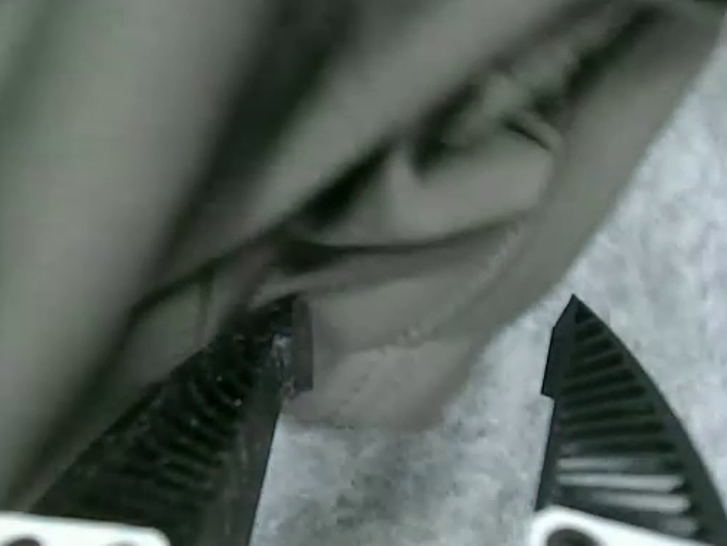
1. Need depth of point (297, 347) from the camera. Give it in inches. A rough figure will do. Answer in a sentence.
Point (297, 347) lies at roughly 5 inches from the camera.
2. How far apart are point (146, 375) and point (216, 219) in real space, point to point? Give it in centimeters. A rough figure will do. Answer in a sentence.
The 3D distance between point (146, 375) and point (216, 219) comes to 4 centimeters.
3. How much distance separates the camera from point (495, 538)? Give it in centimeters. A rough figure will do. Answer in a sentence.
Looking through the camera, point (495, 538) is about 15 centimeters away.
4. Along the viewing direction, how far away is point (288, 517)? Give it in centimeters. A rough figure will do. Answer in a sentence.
Point (288, 517) has a depth from the camera of 14 centimeters.
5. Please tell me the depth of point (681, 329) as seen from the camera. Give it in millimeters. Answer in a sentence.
Point (681, 329) lies at roughly 149 millimeters from the camera.
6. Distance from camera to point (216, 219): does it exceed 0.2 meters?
No
